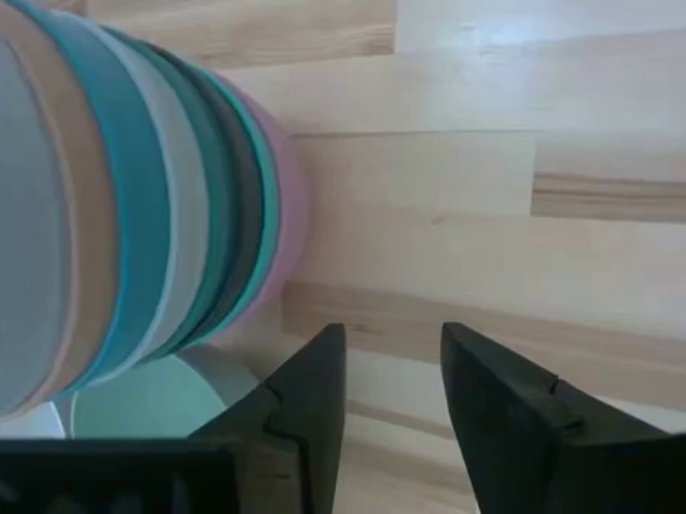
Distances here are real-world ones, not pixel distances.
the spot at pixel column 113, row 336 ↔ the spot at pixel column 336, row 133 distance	0.182 meters
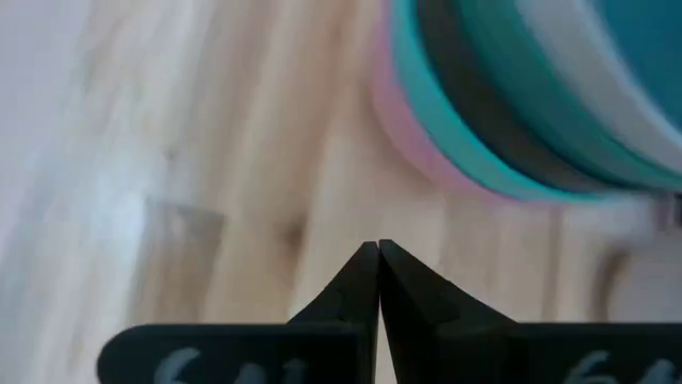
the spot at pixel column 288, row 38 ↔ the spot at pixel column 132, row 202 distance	0.122 meters
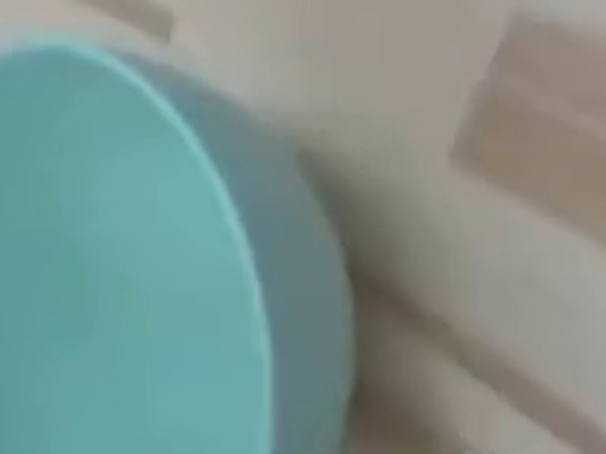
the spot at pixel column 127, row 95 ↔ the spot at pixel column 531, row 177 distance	0.098 meters
